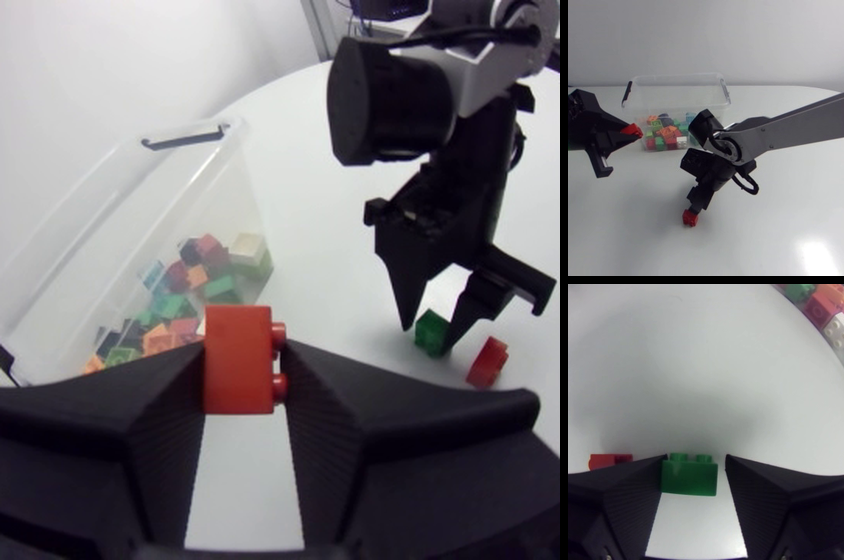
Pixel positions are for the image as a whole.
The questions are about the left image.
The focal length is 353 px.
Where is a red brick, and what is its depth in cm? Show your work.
Position in the image: (238, 361)
Endpoints: (245, 305), (245, 414)
Span in pixels = 414 - 305 = 109 px
True span ≈ 3.4 cm
Distance from the camera = focal length * true span / span in pixels = 353 * 3.4 / 109 = 11.0 cm
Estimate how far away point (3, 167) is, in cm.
49.5
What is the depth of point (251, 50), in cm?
96.9
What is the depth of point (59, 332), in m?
0.329
